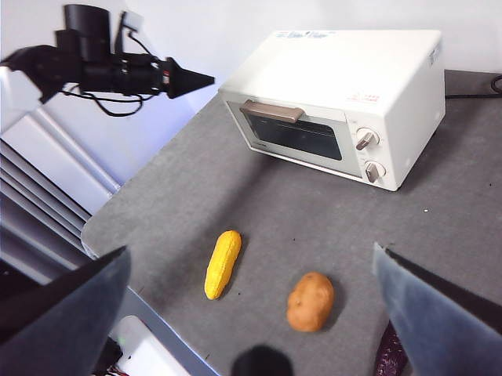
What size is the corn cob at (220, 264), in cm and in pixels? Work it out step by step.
Physical size ≈ 13.0 cm
Endpoints: (209, 298), (233, 230)
Size in pixels = √((233 - 209)² + (298 - 230)²) = 72 px
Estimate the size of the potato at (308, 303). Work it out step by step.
Physical size ≈ 8.8 cm
Endpoints: (296, 329), (323, 275)
Size in pixels = √((323 - 296)² + (329 - 275)²) = 60 px
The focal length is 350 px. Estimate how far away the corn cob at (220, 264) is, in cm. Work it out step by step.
Depth = focal length × physical size / size in pixels = 350 × 13.0 / 72 = 63.2 cm
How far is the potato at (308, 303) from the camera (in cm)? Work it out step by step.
Depth = focal length × physical size / size in pixels = 350 × 8.8 / 60 = 51.3 cm
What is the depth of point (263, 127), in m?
0.716
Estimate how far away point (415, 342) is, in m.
0.101
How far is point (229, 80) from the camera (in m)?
0.707
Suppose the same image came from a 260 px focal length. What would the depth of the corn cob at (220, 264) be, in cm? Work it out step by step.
Depth = focal length × physical size / size in pixels = 260 × 13.0 / 72 = 46.9 cm
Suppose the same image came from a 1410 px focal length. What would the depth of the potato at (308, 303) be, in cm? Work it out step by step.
Depth = focal length × physical size / size in pixels = 1410 × 8.8 / 60 = 206.8 cm
